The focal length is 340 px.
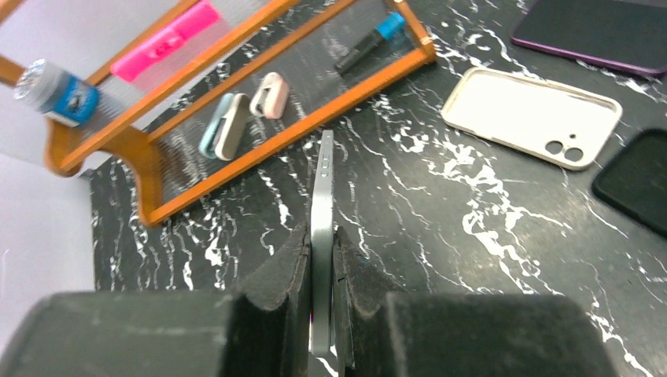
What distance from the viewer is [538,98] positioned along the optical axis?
348 millimetres

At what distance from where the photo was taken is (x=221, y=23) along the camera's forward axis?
0.391 m

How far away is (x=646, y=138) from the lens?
296mm

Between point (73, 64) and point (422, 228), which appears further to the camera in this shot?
point (73, 64)

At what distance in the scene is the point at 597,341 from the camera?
0.031m

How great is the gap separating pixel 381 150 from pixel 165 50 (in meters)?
0.288

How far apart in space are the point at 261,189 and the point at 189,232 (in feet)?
0.458

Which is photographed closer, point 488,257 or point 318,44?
point 488,257

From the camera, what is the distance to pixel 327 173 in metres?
0.149

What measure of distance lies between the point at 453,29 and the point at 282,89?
237mm

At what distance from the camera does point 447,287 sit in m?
0.332

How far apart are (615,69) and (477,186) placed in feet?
0.560

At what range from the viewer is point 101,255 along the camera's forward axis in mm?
603

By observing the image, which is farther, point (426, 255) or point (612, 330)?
point (426, 255)

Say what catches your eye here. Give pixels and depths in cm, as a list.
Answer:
- phone (322, 188): 13.5 cm

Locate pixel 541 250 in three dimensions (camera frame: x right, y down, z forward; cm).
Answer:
(19.5, 5.4, 30.6)

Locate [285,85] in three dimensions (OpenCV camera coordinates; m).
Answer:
(-0.059, -0.153, 0.487)

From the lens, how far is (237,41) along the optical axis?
0.361 metres
